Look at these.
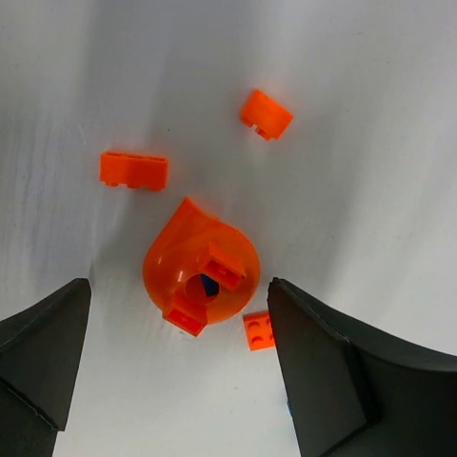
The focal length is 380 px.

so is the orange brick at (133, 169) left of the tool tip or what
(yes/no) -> yes
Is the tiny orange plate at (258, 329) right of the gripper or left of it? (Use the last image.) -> right
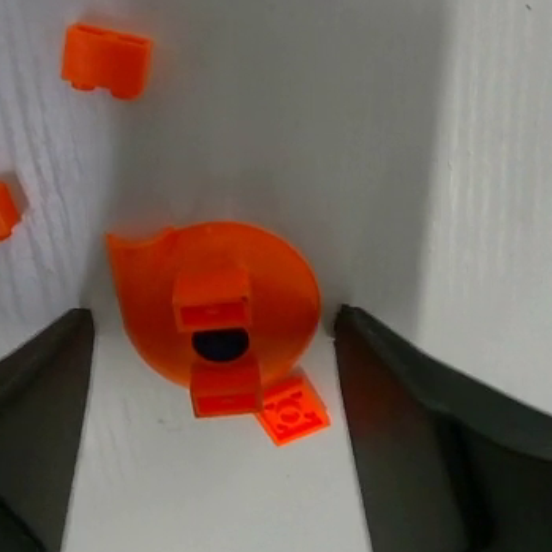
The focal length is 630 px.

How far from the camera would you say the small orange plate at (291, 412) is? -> 160 millimetres
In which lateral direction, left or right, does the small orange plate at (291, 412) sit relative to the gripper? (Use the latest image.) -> right
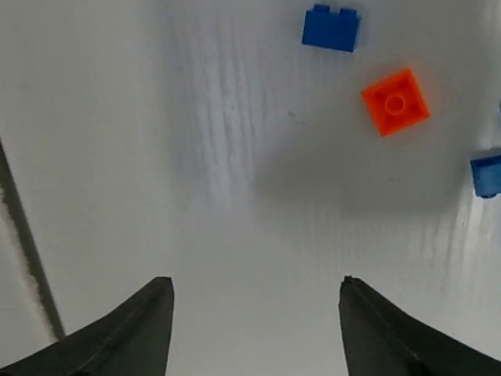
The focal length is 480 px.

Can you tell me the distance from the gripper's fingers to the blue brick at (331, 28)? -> 81 millimetres
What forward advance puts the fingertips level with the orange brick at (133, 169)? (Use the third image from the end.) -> 23 millimetres
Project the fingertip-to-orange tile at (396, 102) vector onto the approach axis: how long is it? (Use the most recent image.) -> 43 millimetres
